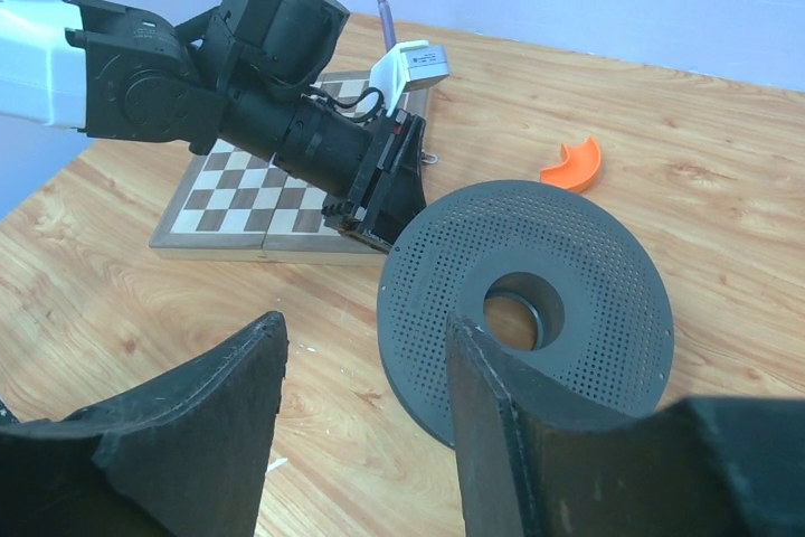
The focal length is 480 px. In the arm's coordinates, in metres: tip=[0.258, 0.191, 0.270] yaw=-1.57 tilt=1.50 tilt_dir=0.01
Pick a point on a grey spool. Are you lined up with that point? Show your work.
Grey spool: pixel (514, 239)
Where the gripper would land, going straight down: (442, 491)
Gap right in the picture ≈ 0.072 m
Gap up in the picture ≈ 0.138 m
Picture right, in the arm's axes = (cos(yaw), sin(yaw)) = (cos(-1.57), sin(-1.57)) = (0.001, -1.000)
Picture up, in the arm's axes = (-sin(yaw), cos(yaw)) = (1.000, 0.001)
Move = gap right · picture right + gap up · picture up = 0.072 · (0.001, -1.000) + 0.138 · (1.000, 0.001) = (0.138, -0.072) m
New position = tip + move = (0.258, 0.191) + (0.138, -0.072) = (0.396, 0.119) m
Length of the move = √(0.138² + (-0.072)²) = 0.156 m
Lined up (within 0.02 m)? 0.156 ≥ 0.02, so no
